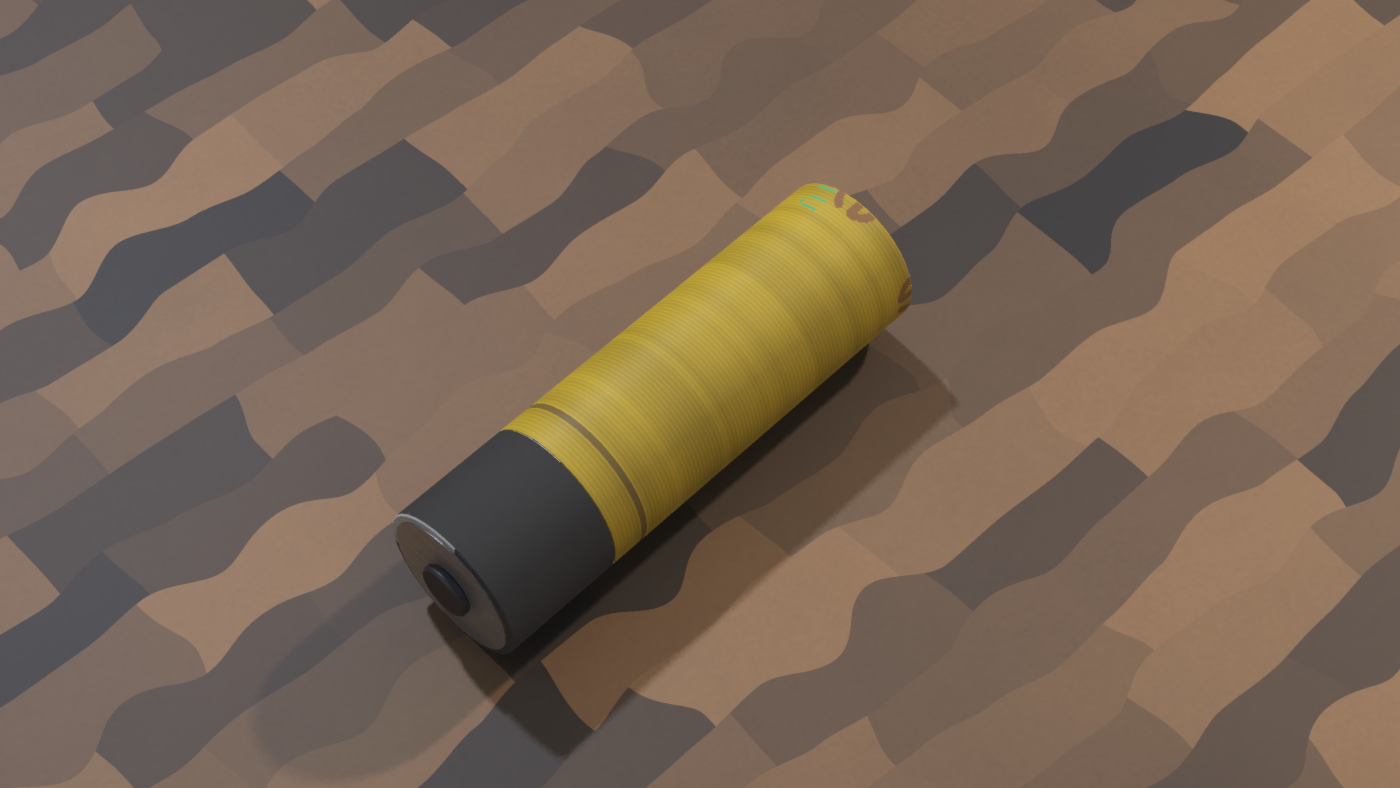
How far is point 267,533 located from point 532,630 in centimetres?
4.0

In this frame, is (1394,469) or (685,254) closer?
(1394,469)

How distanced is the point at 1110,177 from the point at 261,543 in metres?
0.125

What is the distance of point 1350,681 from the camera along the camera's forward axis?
286 mm

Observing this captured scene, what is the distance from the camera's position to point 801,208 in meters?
0.301

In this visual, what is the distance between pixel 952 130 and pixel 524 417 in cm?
8.4

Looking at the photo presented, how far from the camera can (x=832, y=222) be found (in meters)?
0.299

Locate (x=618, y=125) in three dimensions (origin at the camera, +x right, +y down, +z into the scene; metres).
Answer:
(-0.011, -0.038, 0.336)

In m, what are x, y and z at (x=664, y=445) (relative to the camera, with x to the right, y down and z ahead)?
(-0.004, 0.006, 0.284)

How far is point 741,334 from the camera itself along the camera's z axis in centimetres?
29.0

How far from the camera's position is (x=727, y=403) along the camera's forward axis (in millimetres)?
288

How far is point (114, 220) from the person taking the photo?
32.7 cm

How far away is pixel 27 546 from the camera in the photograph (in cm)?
29.7

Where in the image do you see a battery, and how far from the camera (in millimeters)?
(652, 417), 284 millimeters

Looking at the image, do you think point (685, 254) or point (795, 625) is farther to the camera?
point (685, 254)

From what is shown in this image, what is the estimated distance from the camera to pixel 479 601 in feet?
0.908

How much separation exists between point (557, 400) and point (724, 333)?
0.022 m

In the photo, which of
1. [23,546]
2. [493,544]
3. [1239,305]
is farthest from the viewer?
[1239,305]
